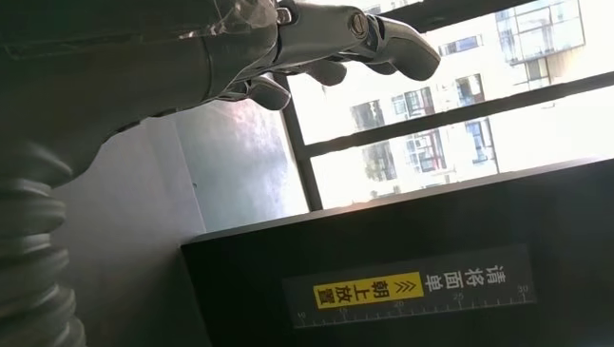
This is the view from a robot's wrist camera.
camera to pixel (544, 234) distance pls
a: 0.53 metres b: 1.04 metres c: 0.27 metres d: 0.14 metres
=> c
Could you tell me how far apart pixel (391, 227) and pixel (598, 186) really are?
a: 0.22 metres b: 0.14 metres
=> b
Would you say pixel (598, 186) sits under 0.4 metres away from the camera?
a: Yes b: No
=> a
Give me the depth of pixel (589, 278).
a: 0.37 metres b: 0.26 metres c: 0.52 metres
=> b
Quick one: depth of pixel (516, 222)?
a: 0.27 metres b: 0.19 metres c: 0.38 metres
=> a
